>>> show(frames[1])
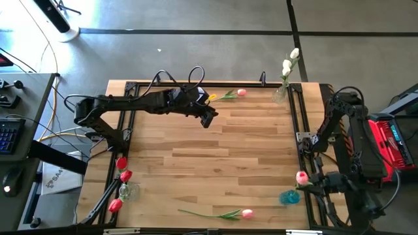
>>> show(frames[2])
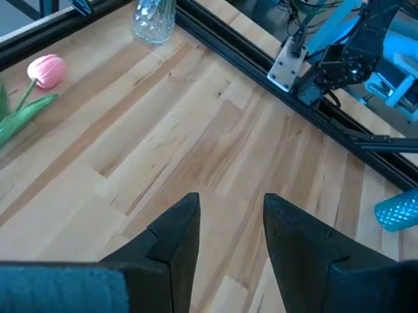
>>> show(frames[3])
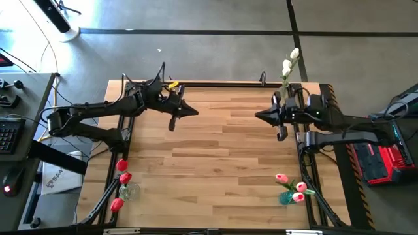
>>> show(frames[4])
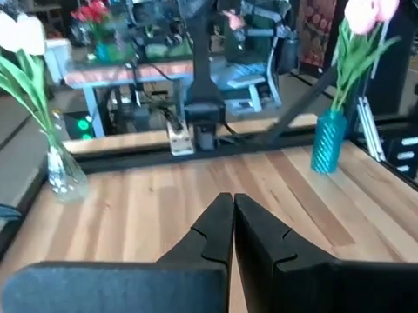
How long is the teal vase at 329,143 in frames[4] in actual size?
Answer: 13 cm
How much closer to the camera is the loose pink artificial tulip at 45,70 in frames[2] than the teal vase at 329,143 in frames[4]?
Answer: 23 cm
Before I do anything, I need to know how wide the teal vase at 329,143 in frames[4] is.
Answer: 5 cm
